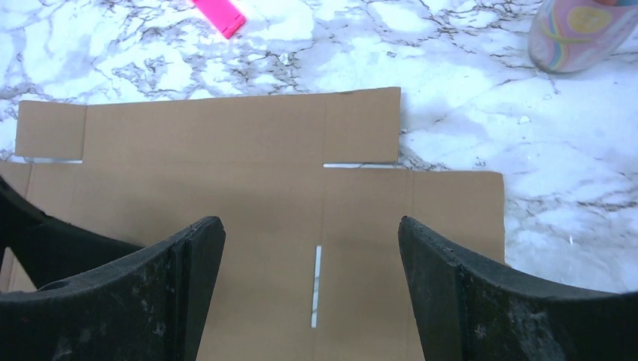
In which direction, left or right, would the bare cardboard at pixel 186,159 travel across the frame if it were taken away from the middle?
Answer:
Left
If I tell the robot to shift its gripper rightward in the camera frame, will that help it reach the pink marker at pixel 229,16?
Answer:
No
